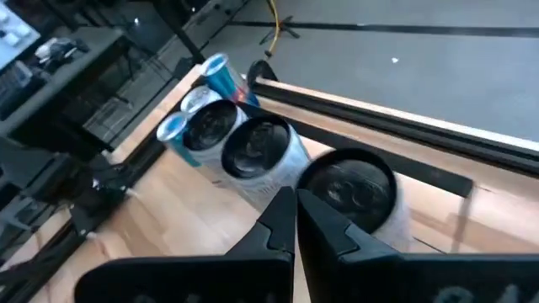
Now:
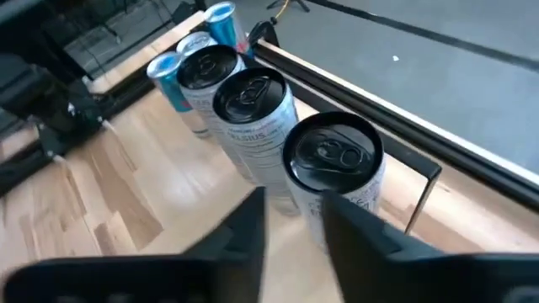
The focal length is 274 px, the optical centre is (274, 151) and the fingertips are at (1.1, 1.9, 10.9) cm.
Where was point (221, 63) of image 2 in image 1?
[223, 118]
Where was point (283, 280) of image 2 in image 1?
out of view
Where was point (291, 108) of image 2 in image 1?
[300, 149]
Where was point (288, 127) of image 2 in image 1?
[300, 170]
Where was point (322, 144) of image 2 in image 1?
[334, 186]
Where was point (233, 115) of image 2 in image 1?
[243, 170]
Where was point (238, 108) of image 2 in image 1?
[247, 161]
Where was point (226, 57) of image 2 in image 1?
[226, 112]
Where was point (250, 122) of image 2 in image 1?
[261, 174]
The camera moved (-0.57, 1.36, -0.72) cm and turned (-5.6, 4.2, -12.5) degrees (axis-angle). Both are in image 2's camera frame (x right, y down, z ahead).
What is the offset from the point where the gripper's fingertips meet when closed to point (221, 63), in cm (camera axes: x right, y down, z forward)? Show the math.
Match in image 1: (223, 118)
Lens distortion: small
Without the rotation = (223, 118) rotated by (5.6, -4.2, 12.5) degrees = (213, 77)
Shift in y = 77 − 63 = 14 px
Pixels from centre = 77 − 151 = -74 px
Depth = (focal length × move down − pixels from centre × move ahead) ÷ shift = (274 × 1.36 − (-74) × (-0.72)) ÷ 14 = (372.64 − 53.28) ÷ 14 = 319.36 ÷ 14 = 22.8 cm
Right of the camera = (x − centre x) × depth ÷ focal length = (221 − 274) × 22.8 ÷ 274 = -4.4 cm
Down from the camera = (y − centre y) × depth ÷ focal length = (63 − 151) × 22.8 ÷ 274 = -7.3 cm
From the fingertips = (right, down, depth) − fingertips = (-4.4, -7.3, 22.8) − (1.1, 1.9, 10.9) = (-5.5, -9.2, 11.9) cm
Between the fingers? no
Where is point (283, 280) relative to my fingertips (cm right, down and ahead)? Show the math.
Match in image 1: out of view, so can't triangulate
Estimated depth ≈ 26.8 cm
Right of the camera = (x − centre x) × depth ÷ focal length = (283 − 274) × 26.8 ÷ 274 = 0.9 cm
Down from the camera = (y − centre y) × depth ÷ focal length = (280 − 151) × 26.8 ÷ 274 = 12.6 cm
From the fingertips = (right, down, depth) − fingertips = (0.9, 12.6, 26.8) − (1.1, 1.9, 10.9) = (-0.2, 10.7, 15.9) cm
Between the fingers? no
